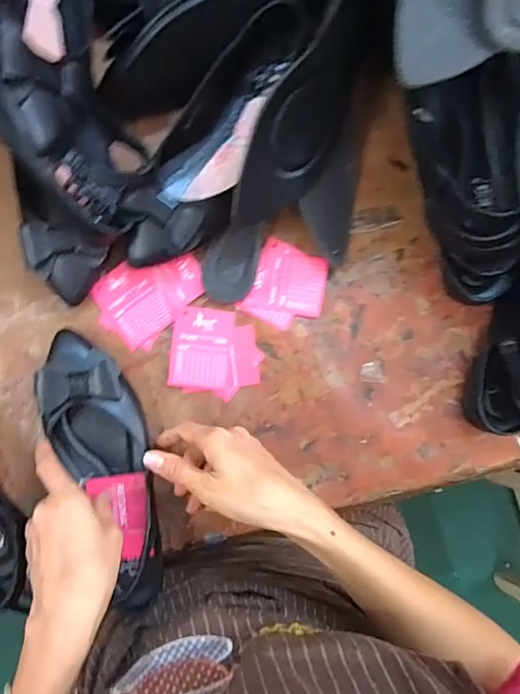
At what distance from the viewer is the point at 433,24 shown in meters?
0.336

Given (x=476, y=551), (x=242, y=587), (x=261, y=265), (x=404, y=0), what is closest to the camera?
(x=404, y=0)

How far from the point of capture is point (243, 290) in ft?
1.545

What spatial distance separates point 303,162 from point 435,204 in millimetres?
117

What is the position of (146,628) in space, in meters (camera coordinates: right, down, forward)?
(-0.105, 0.256, 0.420)

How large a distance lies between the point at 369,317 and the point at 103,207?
0.874 feet

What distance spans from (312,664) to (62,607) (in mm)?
172

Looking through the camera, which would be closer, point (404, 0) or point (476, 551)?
point (404, 0)

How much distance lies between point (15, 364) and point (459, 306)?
0.421m

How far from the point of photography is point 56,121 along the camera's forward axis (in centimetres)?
36.1

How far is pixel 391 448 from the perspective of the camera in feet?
1.565

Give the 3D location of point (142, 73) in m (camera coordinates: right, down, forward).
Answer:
(-0.108, -0.238, 0.440)

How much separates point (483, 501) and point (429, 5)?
43.33 inches

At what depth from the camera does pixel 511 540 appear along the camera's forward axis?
1182 millimetres

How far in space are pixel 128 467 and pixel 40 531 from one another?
0.350 feet

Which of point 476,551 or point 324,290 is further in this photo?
point 476,551

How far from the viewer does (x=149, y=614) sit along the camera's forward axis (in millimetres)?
429

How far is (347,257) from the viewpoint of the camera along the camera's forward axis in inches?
19.28

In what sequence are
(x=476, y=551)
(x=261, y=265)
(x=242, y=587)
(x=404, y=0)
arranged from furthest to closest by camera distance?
(x=476, y=551), (x=261, y=265), (x=242, y=587), (x=404, y=0)

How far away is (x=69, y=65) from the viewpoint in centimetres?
36.9

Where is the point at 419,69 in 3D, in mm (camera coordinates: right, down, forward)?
(92, -167, 330)

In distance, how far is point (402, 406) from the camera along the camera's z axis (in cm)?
48.5

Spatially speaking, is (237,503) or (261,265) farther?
(261,265)
